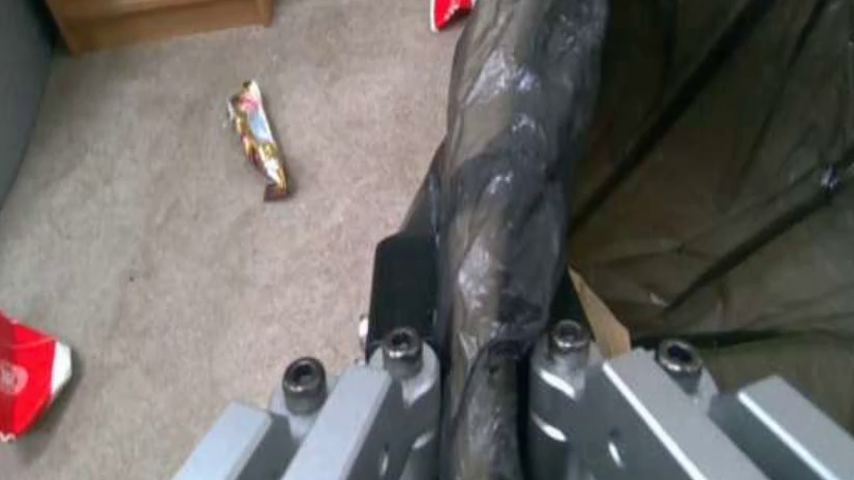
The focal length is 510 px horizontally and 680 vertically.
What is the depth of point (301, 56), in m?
0.915
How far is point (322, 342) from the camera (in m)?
0.603
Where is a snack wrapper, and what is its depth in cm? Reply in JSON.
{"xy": [260, 138], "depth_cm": 76.5}
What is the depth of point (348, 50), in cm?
90.8
